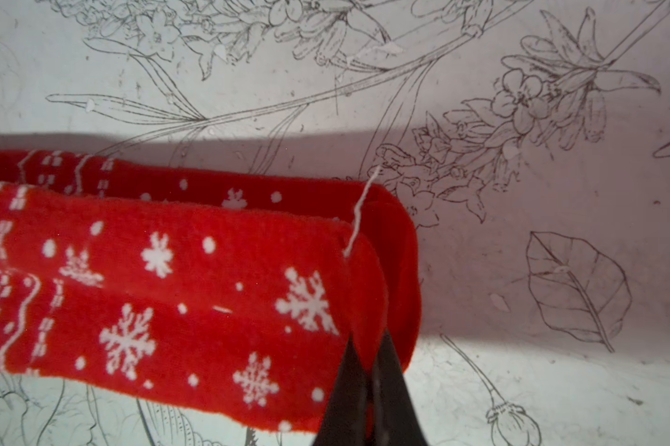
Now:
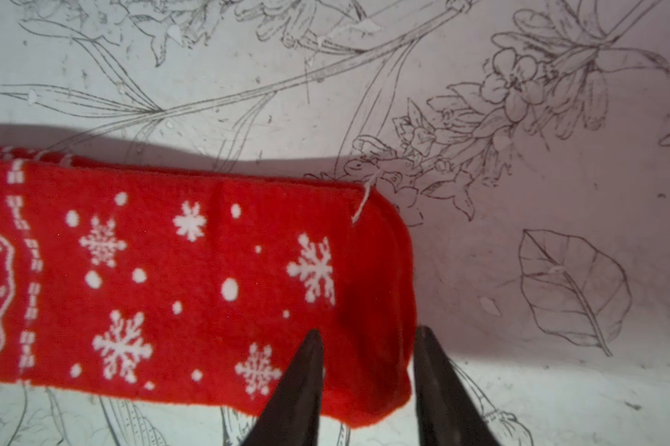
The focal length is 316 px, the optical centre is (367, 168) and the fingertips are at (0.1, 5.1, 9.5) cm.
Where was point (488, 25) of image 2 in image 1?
[498, 49]
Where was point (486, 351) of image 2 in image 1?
[496, 345]
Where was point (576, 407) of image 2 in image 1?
[581, 400]
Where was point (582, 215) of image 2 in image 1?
[585, 220]
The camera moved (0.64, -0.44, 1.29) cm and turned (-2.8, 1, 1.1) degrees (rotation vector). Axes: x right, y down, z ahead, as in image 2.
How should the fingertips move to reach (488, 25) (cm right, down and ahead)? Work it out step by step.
In image 1: (498, 49)
Lens distortion: small
Without the rotation = (498, 49) rotated by (2.8, -1, -1.1) degrees = (492, 29)
Shift in x = 492 - 488 = 4 px, too small to triangulate
Estimated depth ≈ 10.5 cm
Right of the camera ≈ 4.0 cm
Down from the camera ≈ -4.4 cm
From the fingertips = (right, down, depth) - fingertips = (4.0, -4.4, 10.5) - (0.1, 5.1, 9.5) = (3.9, -9.5, 1.0) cm
Would closing now pinch that exact spot? no
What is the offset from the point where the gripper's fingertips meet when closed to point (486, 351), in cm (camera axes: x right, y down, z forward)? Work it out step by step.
In image 1: (496, 345)
Lens distortion: small
Without the rotation = (496, 345) rotated by (2.8, -1, -1.1) degrees = (490, 322)
Shift in y = 322 - 351 = -29 px
Pixels from centre = 322 - 168 = 154 px
Depth = (focal length * move down - pixels from centre * move ahead) / shift = (316 * (-0.44) - 154 * 1.29) / (-29) = (-139.04 - 198.66) / (-29) = -337.7 / (-29) = 11.6 cm
Right of the camera ≈ 4.4 cm
Down from the camera ≈ 6.3 cm
From the fingertips = (right, down, depth) - fingertips = (4.4, 6.3, 11.6) - (0.1, 5.1, 9.5) = (4.3, 1.2, 2.1) cm
Would closing now pinch that exact spot? no
